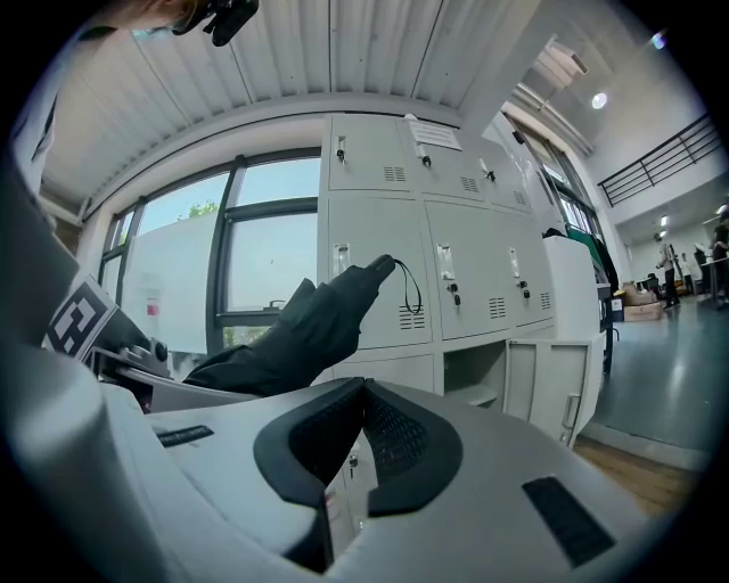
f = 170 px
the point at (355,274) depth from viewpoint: 7.2 inches
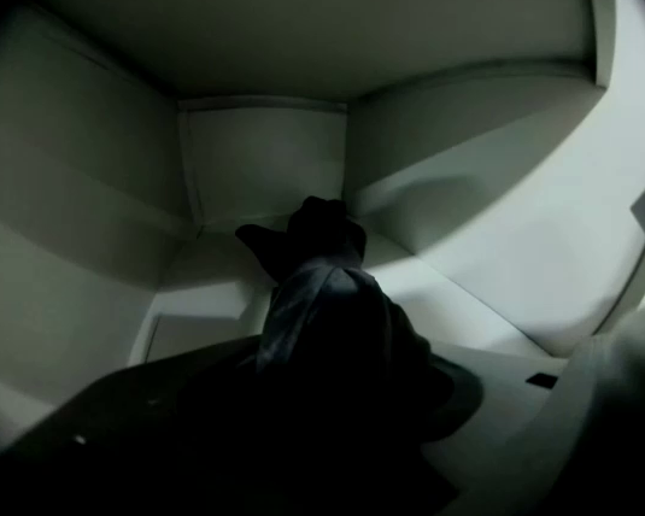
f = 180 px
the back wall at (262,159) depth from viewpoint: 10.8 inches
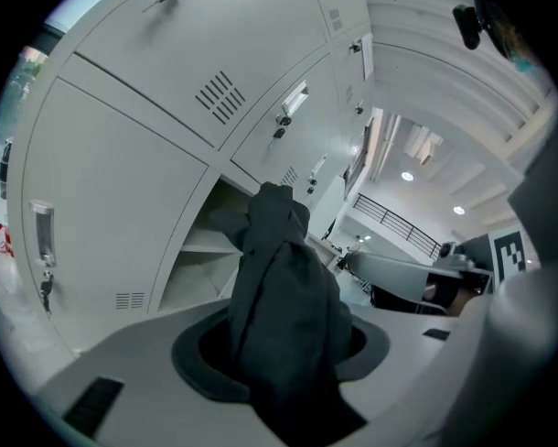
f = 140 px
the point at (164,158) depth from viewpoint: 6.0 inches
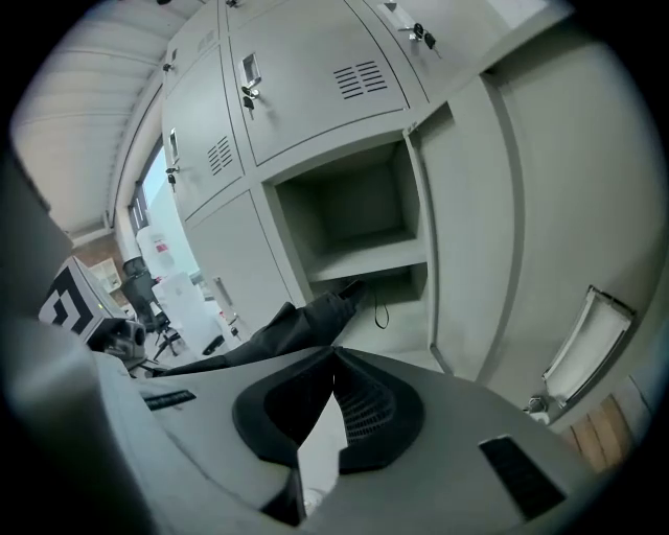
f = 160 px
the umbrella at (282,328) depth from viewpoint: 5.5 inches
